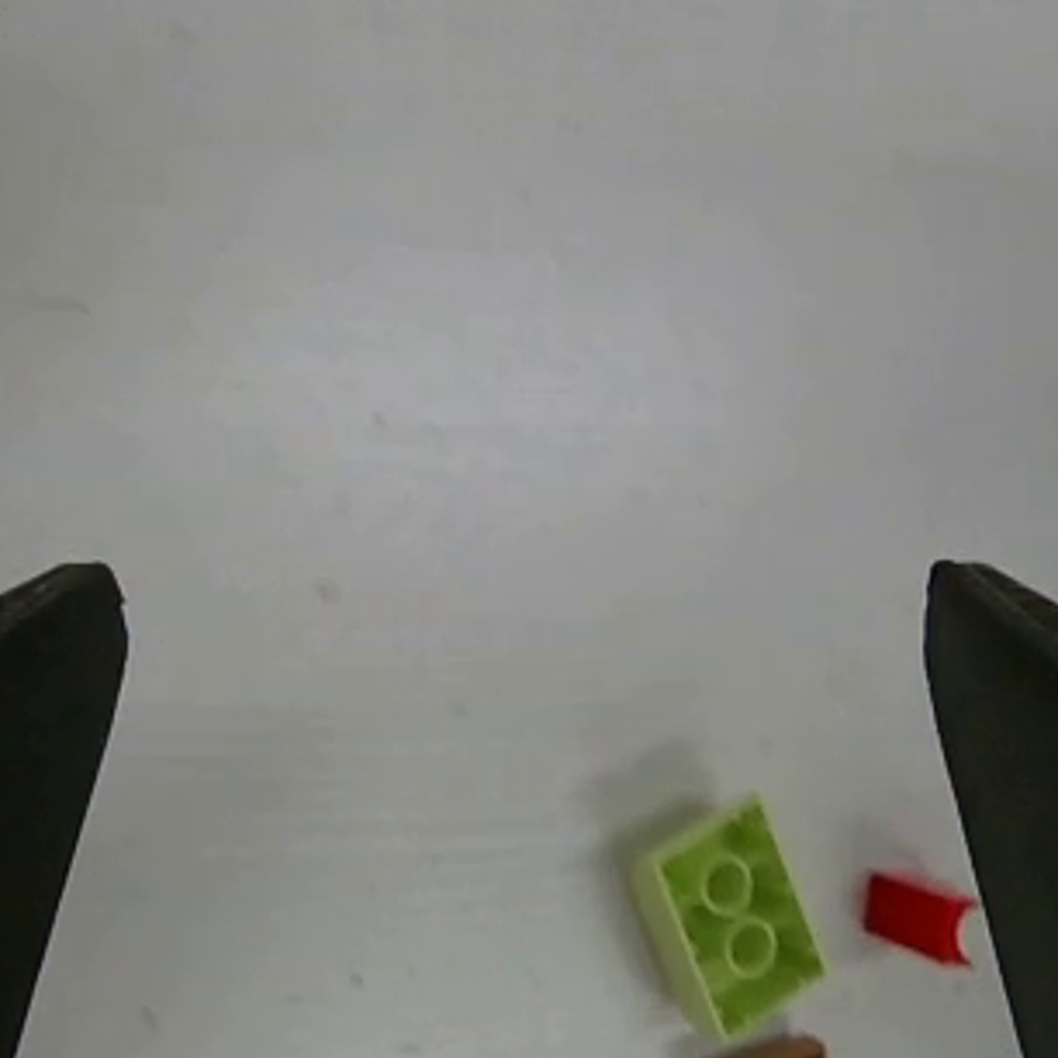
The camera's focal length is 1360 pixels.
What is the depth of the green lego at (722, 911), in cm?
30.7
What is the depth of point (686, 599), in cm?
33.3
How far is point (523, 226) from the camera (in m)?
0.323
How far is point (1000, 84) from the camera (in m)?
0.386
